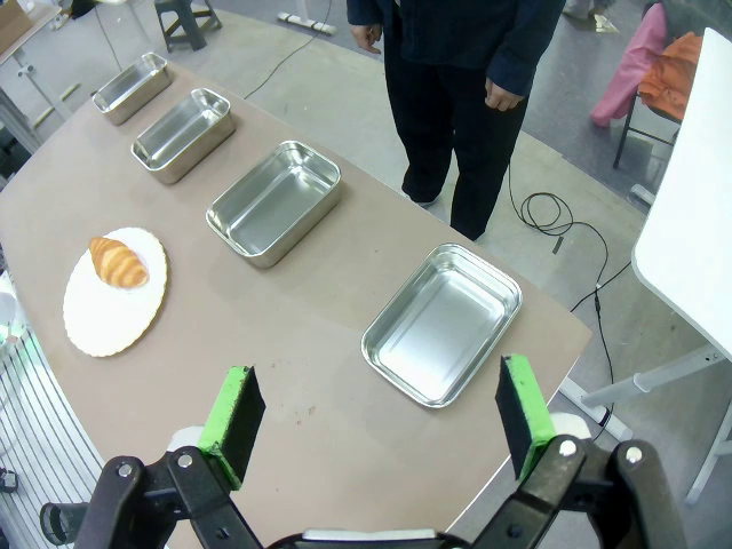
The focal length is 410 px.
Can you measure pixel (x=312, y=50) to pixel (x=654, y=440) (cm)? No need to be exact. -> about 256 centimetres
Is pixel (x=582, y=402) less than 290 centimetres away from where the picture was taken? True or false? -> true
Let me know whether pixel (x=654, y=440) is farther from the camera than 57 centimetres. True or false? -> true
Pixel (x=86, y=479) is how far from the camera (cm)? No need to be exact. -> about 60 centimetres
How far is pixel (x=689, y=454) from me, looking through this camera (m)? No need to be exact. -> about 1.11 metres
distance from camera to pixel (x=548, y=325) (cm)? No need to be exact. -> about 51 centimetres
